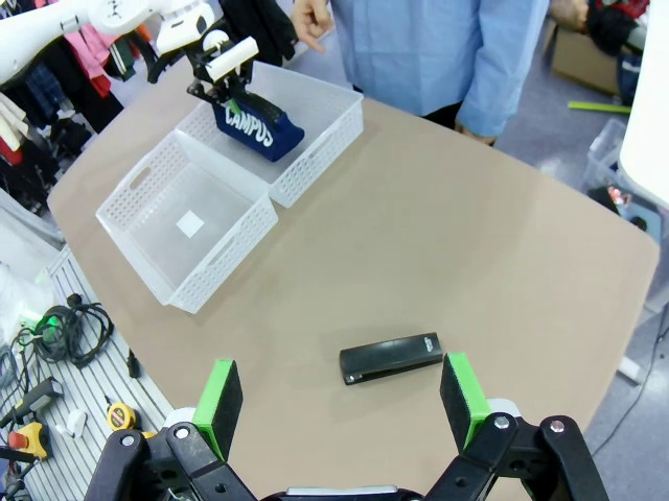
[request] Which sits in front relative to the camera, the stapler near x=391, y=358 or the point at x=274, y=133? Reply in plain English.
[reply] Comparing the stapler near x=391, y=358 with the point at x=274, y=133, the nearer to the camera is the stapler near x=391, y=358.
[request] Check whether the distance from the camera to the point at x=604, y=353 is below 0.29 meters.
[reply] No.
[request] How far back from the lens is the point at x=40, y=182? Report lengths in m. Reply in plain English.
[reply] In this image, the depth of the point at x=40, y=182 is roughly 1.927 meters.
[request] Which one is closer to the lens, the point at x=421, y=457 or the point at x=284, y=47, in this image? Reply in plain English.
[reply] Of the point at x=421, y=457 and the point at x=284, y=47, the camera is closer to the point at x=421, y=457.
[request] Distance, the stapler near x=391, y=358 to the point at x=604, y=353? Report lengths in m. Reply in plain English.
[reply] Measured in 3D, the distance from the stapler near x=391, y=358 to the point at x=604, y=353 is 0.272 meters.
[request] What is the distance between the camera and the point at x=132, y=23? Report lengths in m. Reply in plain English.
[reply] The point at x=132, y=23 appears at a camera distance of 0.420 meters.
[request] what is distance of the point at x=366, y=263 to the camera
Report lengths in m. Reply in plain English.
[reply] The distance from the camera to the point at x=366, y=263 is 0.506 meters.
